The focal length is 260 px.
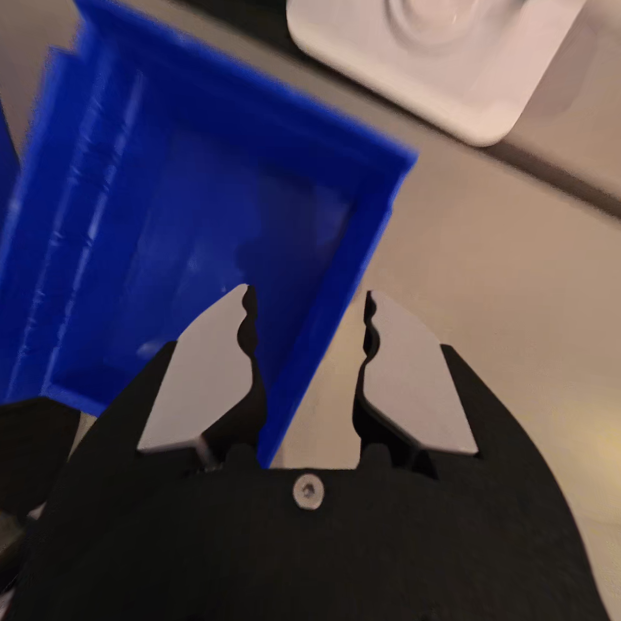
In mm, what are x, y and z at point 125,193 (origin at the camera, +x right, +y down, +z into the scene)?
(-159, -100, 224)

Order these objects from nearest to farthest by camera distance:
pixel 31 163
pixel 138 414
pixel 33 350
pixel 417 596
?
pixel 417 596 → pixel 138 414 → pixel 31 163 → pixel 33 350

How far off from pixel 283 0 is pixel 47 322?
13.27 inches

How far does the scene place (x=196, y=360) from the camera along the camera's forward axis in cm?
8.1

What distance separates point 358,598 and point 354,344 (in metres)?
0.24

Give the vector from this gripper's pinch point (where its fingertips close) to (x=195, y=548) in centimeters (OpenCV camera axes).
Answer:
(-1.8, 4.8, -10.1)

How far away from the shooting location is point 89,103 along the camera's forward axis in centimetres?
17.2

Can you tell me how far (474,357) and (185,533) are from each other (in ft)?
0.98

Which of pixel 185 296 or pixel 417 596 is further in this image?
pixel 185 296

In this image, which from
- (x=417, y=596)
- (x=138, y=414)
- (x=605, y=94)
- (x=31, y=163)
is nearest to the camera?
(x=417, y=596)

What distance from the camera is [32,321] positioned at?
0.644ft

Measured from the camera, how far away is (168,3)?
0.23m

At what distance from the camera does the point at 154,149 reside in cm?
23.0

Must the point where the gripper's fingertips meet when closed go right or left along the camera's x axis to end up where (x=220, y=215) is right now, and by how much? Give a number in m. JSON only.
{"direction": "left", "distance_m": 0.088}

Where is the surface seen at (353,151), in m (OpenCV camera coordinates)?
(0.028, -0.106, 0.173)

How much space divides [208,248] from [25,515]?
1.247 ft

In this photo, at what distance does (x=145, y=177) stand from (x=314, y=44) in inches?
7.48

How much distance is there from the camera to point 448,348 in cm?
8.9

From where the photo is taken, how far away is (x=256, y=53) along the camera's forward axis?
234 millimetres

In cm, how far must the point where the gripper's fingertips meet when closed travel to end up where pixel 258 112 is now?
13.4

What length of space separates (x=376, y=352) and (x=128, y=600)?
7.5cm

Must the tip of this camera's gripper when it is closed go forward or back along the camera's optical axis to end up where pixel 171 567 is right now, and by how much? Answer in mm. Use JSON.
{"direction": "back", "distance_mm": 103}

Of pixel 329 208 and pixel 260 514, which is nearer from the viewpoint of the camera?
pixel 260 514

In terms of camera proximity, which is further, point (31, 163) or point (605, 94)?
point (605, 94)

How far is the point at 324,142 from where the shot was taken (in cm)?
17.8

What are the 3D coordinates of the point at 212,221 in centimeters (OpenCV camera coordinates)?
(-9.7, -8.7, 25.6)

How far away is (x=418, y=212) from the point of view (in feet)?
0.83
